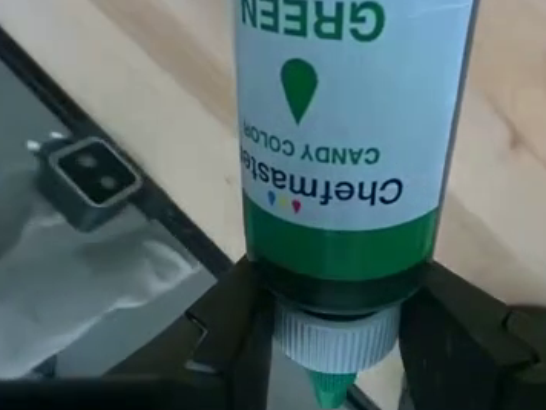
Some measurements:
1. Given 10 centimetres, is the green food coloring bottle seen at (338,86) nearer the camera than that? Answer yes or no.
Yes
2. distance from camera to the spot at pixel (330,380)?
9.9 centimetres
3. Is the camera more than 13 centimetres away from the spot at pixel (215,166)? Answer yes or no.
Yes
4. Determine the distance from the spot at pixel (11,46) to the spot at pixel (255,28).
33.8 centimetres
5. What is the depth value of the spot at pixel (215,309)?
7.6 centimetres
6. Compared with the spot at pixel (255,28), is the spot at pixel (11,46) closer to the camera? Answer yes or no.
No
